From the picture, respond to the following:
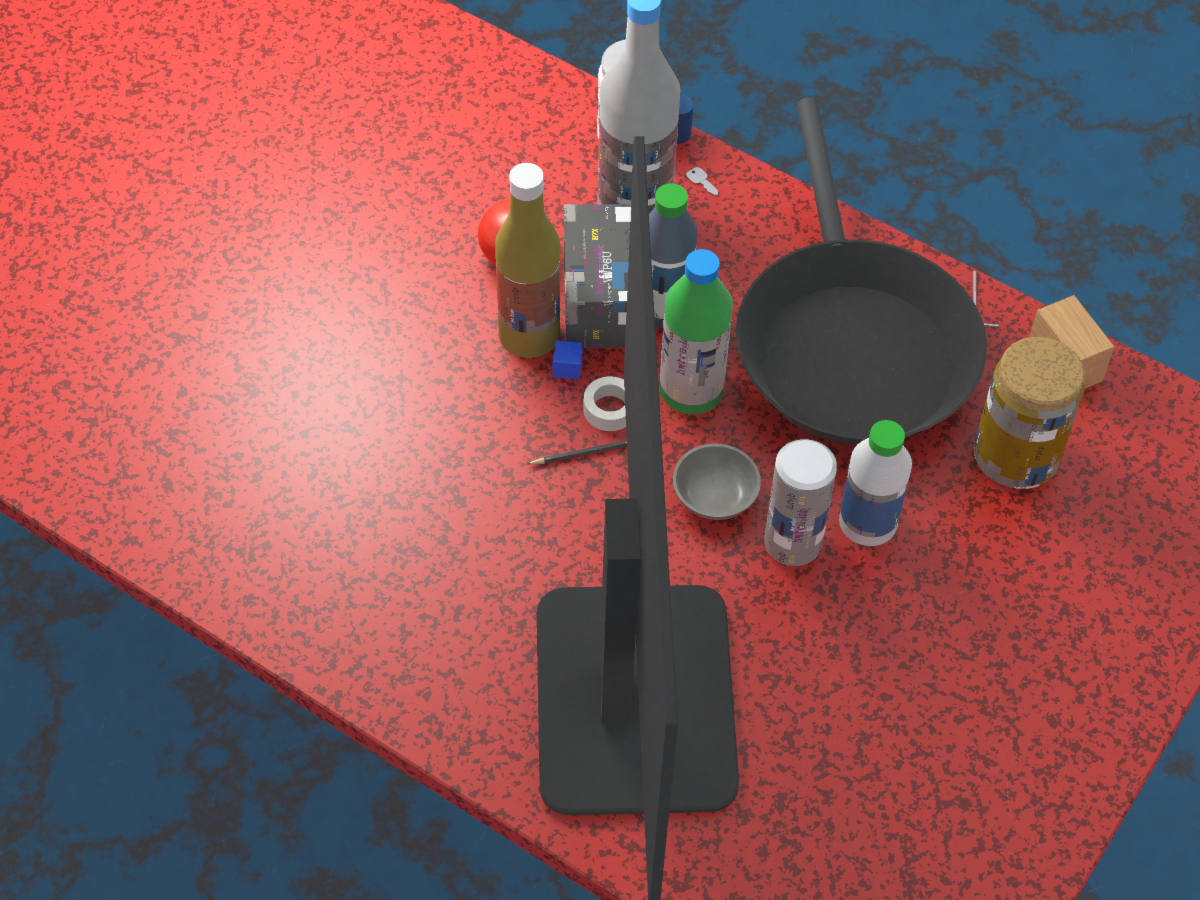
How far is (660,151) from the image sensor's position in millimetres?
2080

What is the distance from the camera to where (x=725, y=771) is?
1.849 meters

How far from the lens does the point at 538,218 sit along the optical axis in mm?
1962

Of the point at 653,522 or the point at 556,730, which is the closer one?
the point at 653,522

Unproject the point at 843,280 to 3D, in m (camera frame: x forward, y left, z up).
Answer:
(2.153, -0.242, 0.168)

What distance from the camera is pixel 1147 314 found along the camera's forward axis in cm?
317.0

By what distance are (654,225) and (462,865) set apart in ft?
3.249

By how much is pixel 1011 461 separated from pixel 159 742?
1262 mm

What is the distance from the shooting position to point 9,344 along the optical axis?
210.4 cm

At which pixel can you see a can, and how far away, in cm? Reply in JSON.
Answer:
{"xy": [799, 502], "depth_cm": 188.5}

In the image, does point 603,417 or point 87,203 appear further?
point 87,203

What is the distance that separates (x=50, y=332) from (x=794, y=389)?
72.5cm

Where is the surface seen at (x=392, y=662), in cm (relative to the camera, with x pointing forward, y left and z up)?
(191.4, 18.3, -18.7)

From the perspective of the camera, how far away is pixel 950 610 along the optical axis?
6.408ft

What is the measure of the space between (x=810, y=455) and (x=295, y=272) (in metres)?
0.588

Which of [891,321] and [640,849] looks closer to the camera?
[640,849]

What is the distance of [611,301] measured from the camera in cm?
205.3

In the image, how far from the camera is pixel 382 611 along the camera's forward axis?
1943 millimetres
